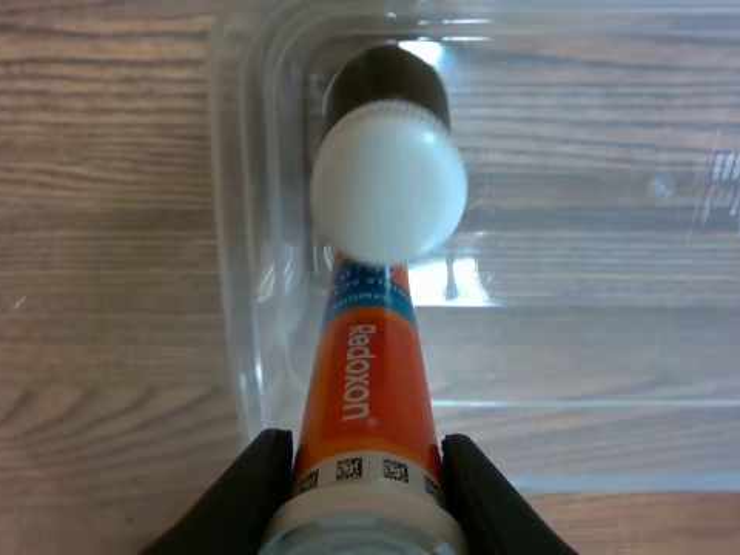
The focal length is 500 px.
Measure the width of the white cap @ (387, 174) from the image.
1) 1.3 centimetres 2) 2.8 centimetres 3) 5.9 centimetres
2

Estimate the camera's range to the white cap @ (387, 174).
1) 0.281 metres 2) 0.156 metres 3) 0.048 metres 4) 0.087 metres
4

